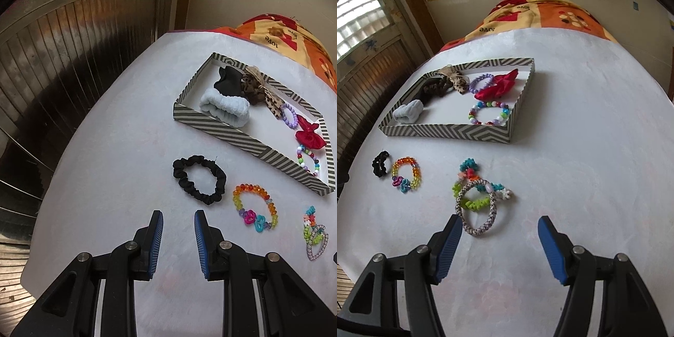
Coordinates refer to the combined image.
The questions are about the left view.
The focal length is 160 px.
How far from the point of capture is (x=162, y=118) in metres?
0.244

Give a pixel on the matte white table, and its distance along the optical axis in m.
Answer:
(106, 161), 0.212 m

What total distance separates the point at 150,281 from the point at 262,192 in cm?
19.4

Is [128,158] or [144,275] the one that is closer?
[144,275]

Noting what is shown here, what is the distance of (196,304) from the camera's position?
143 millimetres

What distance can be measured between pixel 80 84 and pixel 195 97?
0.278 metres

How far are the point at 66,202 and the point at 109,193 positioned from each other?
6.8cm

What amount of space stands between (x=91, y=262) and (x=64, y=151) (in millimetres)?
209

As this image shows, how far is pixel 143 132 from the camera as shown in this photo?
232mm

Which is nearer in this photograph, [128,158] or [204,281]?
[204,281]

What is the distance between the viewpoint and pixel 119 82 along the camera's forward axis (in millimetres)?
277

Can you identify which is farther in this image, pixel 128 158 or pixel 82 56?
pixel 82 56

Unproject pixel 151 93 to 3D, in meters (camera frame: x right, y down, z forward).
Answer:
(-0.032, -0.137, 0.267)

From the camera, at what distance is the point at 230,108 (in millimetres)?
213

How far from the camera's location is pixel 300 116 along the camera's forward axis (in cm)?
26.4

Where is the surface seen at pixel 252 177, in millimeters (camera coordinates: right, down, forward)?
(124, 12, 212)

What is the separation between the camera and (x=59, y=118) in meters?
0.287

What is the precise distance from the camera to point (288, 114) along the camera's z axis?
279 mm

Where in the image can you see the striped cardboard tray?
(231, 133)
